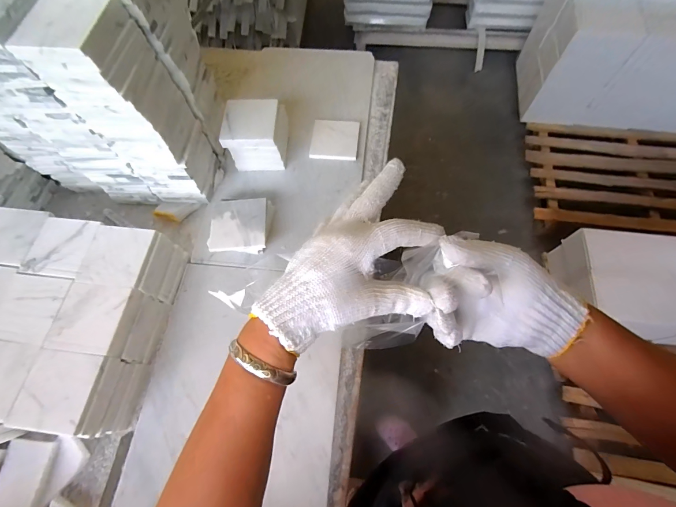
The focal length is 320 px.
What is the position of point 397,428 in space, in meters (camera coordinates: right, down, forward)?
(0.206, 0.614, 1.121)

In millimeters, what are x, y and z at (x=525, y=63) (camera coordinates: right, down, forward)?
(949, -961, 1645)

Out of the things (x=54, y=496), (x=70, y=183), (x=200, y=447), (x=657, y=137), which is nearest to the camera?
(x=200, y=447)

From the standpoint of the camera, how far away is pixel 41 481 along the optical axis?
453 mm

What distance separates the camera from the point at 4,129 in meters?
0.519

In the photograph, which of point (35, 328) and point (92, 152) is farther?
point (92, 152)

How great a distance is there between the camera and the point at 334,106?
0.718m

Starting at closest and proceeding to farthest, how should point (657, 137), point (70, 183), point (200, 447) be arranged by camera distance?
point (200, 447) < point (70, 183) < point (657, 137)

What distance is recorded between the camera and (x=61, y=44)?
0.368 m

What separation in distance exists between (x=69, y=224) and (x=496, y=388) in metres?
1.329

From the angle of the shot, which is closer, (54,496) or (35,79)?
(35,79)

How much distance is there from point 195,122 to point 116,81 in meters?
0.164

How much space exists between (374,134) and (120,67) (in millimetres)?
469

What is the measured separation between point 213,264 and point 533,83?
67.92 inches

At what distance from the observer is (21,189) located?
0.606 m

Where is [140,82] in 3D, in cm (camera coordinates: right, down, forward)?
(-27.0, -23.2, 44.6)

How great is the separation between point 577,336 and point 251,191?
0.565 metres

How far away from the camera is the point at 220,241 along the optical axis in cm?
57.1

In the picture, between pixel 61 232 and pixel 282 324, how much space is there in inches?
19.83

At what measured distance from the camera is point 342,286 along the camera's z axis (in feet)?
0.790

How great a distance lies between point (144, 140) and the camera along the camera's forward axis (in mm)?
490

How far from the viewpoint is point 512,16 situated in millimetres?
1586

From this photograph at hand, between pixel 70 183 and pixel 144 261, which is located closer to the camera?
pixel 144 261
